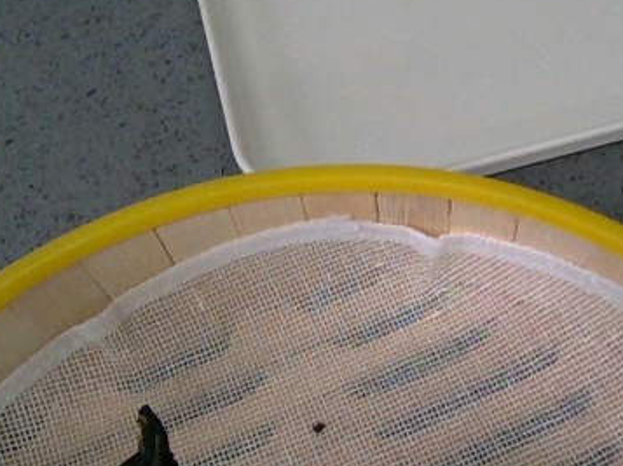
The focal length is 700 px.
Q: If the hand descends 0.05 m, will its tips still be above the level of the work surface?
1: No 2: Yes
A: 2: Yes
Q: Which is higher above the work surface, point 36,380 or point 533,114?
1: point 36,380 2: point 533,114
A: 1: point 36,380
